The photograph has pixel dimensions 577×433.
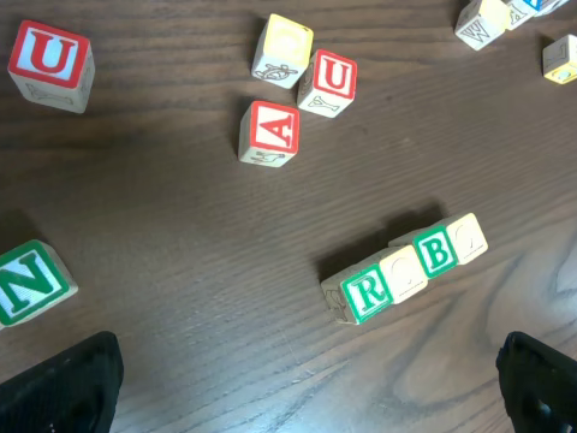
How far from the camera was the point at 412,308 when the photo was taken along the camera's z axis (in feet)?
0.93

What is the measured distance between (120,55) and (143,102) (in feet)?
0.10

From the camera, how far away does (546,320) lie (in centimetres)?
32.8

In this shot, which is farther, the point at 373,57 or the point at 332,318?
the point at 373,57

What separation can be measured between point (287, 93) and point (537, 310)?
27.9cm

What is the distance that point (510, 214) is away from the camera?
13.11 inches

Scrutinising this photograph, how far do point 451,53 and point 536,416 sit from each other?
33.4cm

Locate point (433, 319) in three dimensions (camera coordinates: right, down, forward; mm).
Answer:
(109, 77, 287)

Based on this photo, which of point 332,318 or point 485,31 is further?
point 485,31

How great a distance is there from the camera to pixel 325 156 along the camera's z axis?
0.28m

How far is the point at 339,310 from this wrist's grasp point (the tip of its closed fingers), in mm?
157

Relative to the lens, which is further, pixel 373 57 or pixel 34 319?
pixel 373 57

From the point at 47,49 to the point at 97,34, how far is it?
4.9 centimetres

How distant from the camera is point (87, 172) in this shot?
225 mm

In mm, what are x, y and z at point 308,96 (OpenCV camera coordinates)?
(14, -80, 259)

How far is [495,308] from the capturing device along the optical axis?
310 mm

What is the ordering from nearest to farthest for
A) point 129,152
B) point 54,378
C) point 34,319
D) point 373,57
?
1. point 54,378
2. point 34,319
3. point 129,152
4. point 373,57

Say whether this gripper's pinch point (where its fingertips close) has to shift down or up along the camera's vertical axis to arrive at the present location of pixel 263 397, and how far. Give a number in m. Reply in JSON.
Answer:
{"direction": "down", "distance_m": 0.076}

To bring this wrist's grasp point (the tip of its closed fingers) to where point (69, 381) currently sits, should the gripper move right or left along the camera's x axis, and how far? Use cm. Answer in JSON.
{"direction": "left", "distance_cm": 4.7}

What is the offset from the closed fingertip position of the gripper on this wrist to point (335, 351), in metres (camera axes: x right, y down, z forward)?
(0.028, 0.056, 0.162)

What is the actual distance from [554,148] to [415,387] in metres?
0.27

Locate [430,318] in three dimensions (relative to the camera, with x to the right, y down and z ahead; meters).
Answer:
(0.107, 0.076, 0.287)

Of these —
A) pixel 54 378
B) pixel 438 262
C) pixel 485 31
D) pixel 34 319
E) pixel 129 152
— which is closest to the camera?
pixel 54 378

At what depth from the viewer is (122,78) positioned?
0.786 feet

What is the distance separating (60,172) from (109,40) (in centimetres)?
8.7

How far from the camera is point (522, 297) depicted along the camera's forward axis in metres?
0.32

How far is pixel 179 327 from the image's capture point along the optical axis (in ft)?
0.75
